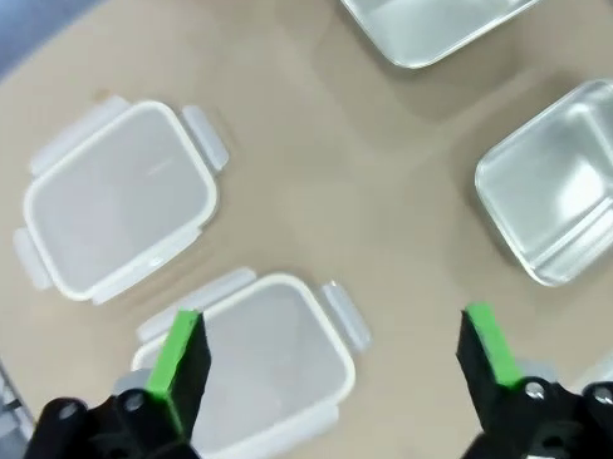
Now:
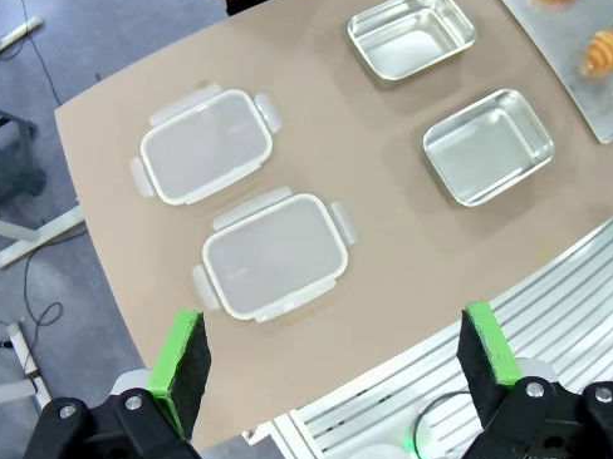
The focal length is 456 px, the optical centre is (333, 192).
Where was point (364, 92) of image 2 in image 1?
[367, 85]
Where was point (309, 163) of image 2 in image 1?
[282, 220]
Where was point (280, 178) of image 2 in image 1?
[236, 249]
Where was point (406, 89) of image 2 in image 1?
[435, 77]
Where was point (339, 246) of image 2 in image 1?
[340, 353]
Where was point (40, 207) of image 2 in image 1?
out of view
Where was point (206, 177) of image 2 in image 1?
[120, 255]
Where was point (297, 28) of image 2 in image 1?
out of view
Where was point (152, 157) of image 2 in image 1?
[42, 226]
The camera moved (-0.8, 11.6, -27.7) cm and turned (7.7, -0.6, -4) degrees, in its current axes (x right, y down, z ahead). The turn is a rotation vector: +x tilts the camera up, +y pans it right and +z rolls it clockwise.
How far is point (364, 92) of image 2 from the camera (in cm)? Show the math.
In image 1: (367, 85)
Lens distortion: small
With the camera's turn undone = (367, 85) rotated by (-7.7, 0.6, 4) degrees = (376, 151)
Shift in y = 151 - 92 = 59 px
Pixels from centre = 151 - 192 = -41 px
Depth = (focal length * move down - pixels from centre * move ahead) / shift = (456 * 11.6 - (-41) * (-27.7)) / 59 = (5289.6 - 1135.7) / 59 = 4153.9 / 59 = 70.4 cm
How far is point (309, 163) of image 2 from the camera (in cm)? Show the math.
In image 1: (282, 220)
Lens distortion: small
With the camera's turn undone = (282, 220) rotated by (-7.7, 0.6, 4) degrees = (282, 279)
Shift in y = 279 - 163 = 116 px
Pixels from centre = 279 - 192 = 87 px
Depth = (focal length * move down - pixels from centre * move ahead) / shift = (456 * 11.6 - 87 * (-27.7)) / 116 = (5289.6 - (-2409.9)) / 116 = 7699.5 / 116 = 66.4 cm
